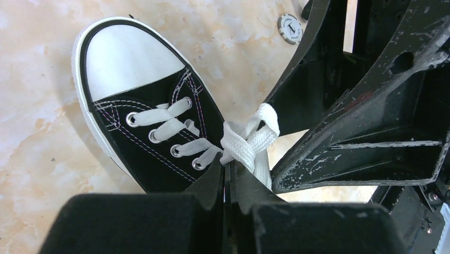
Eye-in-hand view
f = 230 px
With respect to the sneaker, the poker chip is positioned to the right in the frame.
Compared with the poker chip, the sneaker is, in distance from the camera, closer.
Looking at the image, the sneaker is positioned relative to the poker chip in this vertical direction: down.
